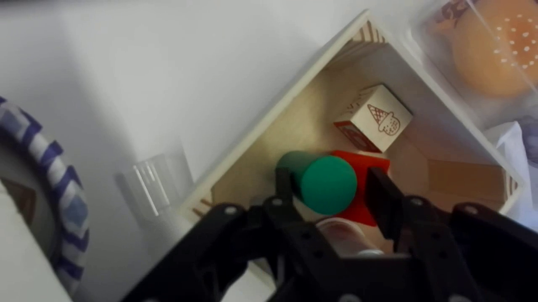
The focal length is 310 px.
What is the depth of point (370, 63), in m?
0.181
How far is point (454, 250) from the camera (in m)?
0.090
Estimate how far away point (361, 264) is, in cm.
9.2
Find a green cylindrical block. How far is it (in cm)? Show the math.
Location: (324, 177)
Edge pixels: (298, 197), (339, 157)
Size in pixels = √((339 − 298)² + (197 − 157)²) = 57 px
Real size ≈ 3.0 cm
Depth = focal length × real size / size in pixels = 310 × 3.0 / 57 = 16.3 cm
